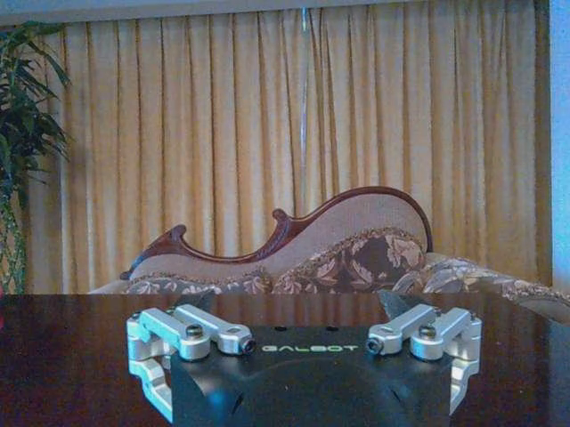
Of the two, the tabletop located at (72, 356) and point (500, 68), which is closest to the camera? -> the tabletop located at (72, 356)
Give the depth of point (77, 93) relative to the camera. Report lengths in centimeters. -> 250.8 centimeters
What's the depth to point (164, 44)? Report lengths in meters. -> 2.469 meters
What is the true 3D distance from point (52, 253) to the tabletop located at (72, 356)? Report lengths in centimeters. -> 250.8 centimeters
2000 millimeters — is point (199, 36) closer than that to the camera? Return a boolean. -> false
